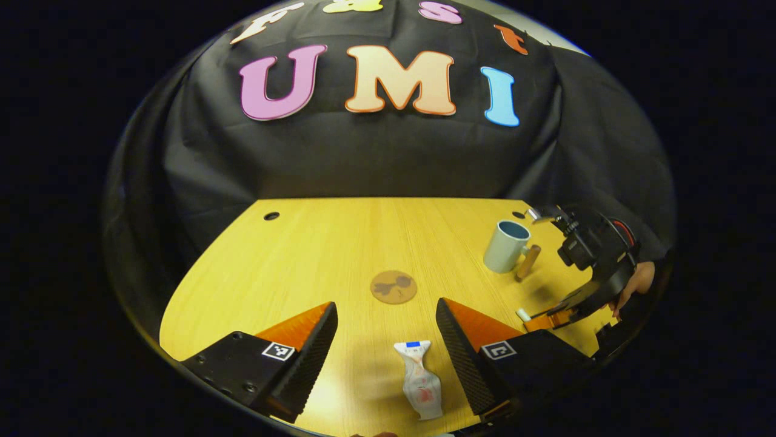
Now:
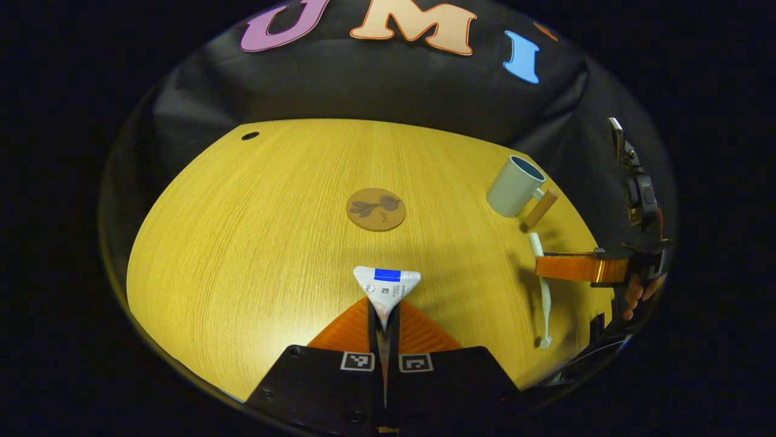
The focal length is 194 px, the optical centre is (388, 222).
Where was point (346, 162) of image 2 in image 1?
[363, 246]
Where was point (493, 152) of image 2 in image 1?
[488, 210]
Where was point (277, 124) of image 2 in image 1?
[295, 204]
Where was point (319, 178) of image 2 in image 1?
[344, 263]
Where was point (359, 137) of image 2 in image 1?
[370, 218]
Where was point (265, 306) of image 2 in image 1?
hidden
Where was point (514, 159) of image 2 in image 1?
[501, 225]
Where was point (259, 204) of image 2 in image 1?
[299, 286]
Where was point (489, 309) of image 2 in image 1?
hidden
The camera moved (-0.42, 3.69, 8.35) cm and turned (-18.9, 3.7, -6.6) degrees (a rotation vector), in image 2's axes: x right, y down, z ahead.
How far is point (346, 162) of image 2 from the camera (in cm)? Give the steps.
In image 1: (363, 246)
Lens distortion: too large to triangulate
Estimated depth ≈ 33.8 cm
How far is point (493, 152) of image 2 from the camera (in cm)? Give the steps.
In image 1: (488, 210)
Lens distortion: too large to triangulate
Estimated depth ≈ 52.1 cm
